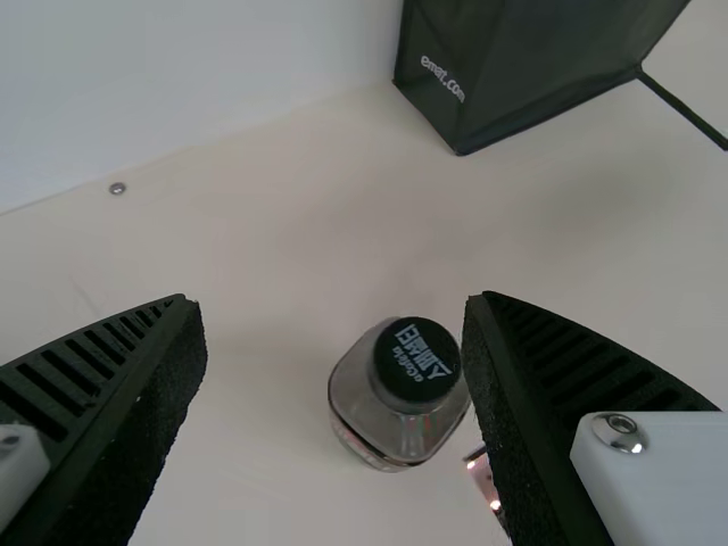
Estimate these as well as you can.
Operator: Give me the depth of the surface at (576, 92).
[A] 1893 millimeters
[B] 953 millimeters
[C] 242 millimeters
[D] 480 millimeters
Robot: [D] 480 millimeters
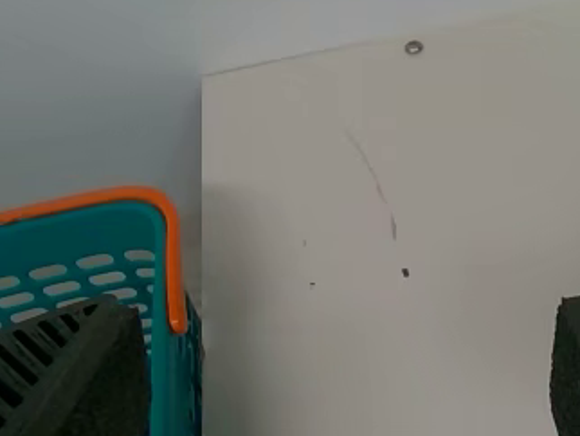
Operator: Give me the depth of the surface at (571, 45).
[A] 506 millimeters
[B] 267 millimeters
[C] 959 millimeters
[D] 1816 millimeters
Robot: [A] 506 millimeters
